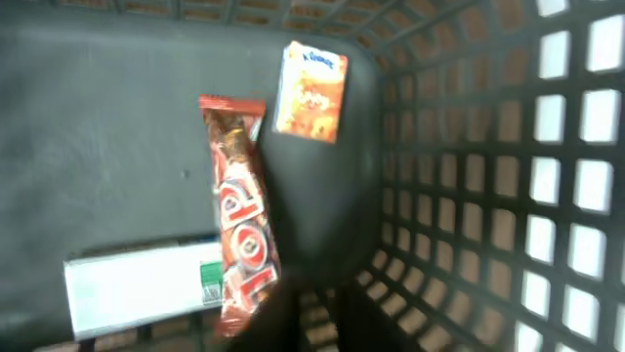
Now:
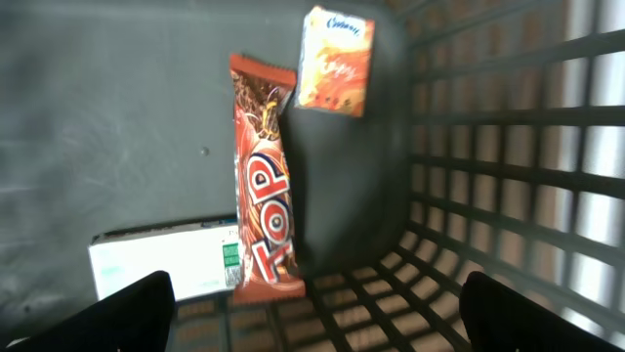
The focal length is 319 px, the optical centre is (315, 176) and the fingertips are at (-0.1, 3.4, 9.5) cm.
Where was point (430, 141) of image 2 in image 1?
[398, 167]
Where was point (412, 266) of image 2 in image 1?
[382, 283]
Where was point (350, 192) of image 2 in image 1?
[324, 213]
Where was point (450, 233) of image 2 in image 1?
[417, 252]
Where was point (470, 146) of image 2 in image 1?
[433, 172]
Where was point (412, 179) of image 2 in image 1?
[383, 201]
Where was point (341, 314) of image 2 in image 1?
[314, 331]
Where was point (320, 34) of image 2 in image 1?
[298, 66]
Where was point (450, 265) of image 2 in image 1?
[417, 282]
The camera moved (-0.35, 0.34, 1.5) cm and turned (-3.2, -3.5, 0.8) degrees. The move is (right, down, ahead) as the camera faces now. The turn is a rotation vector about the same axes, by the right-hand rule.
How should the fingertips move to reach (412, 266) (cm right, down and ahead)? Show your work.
Match in image 1: (382, 283)
Lens distortion: small
Corrected for the turn = (382, 283) rotated by (3.2, 3.5, -0.8) degrees = (403, 264)
Disparity in x = 403 − 412 = -9 px, too small to triangulate
Depth by eye ≈ 27.0 cm
Right of the camera = (x − centre x) × depth ÷ focal length = (412 − 315) × 27.0 ÷ 319 = 8.2 cm
Down from the camera = (y − centre y) × depth ÷ focal length = (266 − 176) × 27.0 ÷ 319 = 7.6 cm
From the fingertips = (right, down, depth) − fingertips = (8.2, 7.6, 27.0) − (-0.1, 3.4, 9.5) = (8.3, 4.2, 17.5) cm
Between the fingers? no
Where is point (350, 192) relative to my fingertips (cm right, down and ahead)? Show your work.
Match in image 1: (324, 213)
Lens distortion: small
Corrected for the turn = (324, 213) rotated by (3.2, 3.5, -0.8) degrees = (344, 195)
Disparity in x = 344 − 350 = -6 px, too small to triangulate
Depth by eye ≈ 28.7 cm
Right of the camera = (x − centre x) × depth ÷ focal length = (350 − 315) × 28.7 ÷ 319 = 3.1 cm
Down from the camera = (y − centre y) × depth ÷ focal length = (192 − 176) × 28.7 ÷ 319 = 1.4 cm
From the fingertips = (right, down, depth) − fingertips = (3.1, 1.4, 28.7) − (-0.1, 3.4, 9.5) = (3.2, -2.0, 19.2) cm
Between the fingers? no
